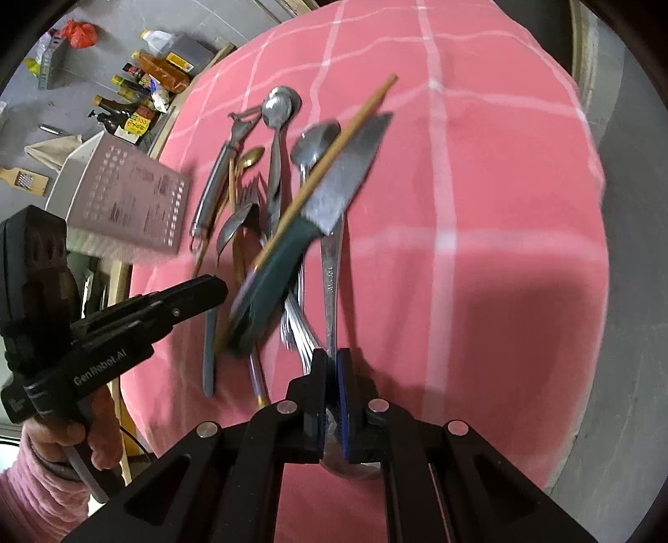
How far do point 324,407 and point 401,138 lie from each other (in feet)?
0.503

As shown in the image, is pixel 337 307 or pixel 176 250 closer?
pixel 337 307

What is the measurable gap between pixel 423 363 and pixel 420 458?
6.7 cm

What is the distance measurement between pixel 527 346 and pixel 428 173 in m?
0.103

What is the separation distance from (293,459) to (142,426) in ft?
1.189

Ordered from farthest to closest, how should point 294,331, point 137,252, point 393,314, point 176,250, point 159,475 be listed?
1. point 176,250
2. point 137,252
3. point 294,331
4. point 393,314
5. point 159,475

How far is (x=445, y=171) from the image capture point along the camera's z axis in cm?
12.0

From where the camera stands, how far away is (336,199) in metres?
0.154

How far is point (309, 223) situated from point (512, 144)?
138 millimetres

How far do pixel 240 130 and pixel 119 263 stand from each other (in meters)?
0.379

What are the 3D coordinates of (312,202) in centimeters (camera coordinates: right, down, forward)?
(-1.2, -5.7, 15.9)

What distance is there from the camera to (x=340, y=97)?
17.1 cm

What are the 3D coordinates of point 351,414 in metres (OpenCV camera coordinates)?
(0.007, 0.040, 0.076)

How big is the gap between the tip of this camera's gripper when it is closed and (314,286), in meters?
0.049

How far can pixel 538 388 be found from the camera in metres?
0.085

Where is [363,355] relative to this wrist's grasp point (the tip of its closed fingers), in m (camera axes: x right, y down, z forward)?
(0.017, -0.002, 0.003)

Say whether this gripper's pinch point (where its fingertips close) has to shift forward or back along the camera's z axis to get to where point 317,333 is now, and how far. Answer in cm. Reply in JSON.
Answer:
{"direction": "forward", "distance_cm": 2.1}

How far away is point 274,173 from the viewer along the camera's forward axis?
183 mm

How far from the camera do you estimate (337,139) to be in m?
0.159

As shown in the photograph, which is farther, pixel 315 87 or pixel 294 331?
pixel 315 87

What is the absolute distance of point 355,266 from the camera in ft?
0.468

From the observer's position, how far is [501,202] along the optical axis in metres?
0.105

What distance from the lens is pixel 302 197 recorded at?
161mm

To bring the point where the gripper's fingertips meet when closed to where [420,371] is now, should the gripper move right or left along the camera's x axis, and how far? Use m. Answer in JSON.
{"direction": "right", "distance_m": 0.043}

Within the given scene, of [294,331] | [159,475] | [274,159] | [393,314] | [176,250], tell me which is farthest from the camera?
[176,250]

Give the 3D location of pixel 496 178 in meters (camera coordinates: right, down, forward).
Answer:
(0.090, -0.060, 0.107)

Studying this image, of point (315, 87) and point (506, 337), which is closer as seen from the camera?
point (506, 337)
